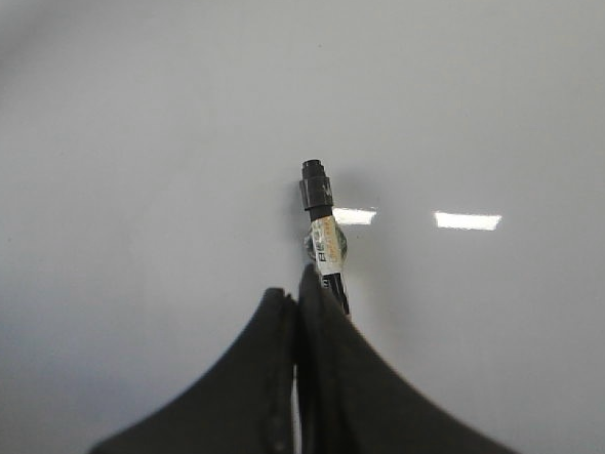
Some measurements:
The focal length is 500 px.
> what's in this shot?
A dark, blurry gripper reaches toward what looks like a black-capped marker with a white label, next to a small round object on a shiny pale grey surface.
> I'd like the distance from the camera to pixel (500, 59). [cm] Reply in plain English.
38.2cm from the camera.
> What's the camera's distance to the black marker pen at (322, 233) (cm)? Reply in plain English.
Looks like 35.2cm.
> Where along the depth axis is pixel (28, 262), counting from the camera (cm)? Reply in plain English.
I'd estimate 36.1cm.
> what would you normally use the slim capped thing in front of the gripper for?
Writing or drawing
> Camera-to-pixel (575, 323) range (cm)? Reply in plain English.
Its depth is about 36.2cm.
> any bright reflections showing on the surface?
Yes, two bright patches
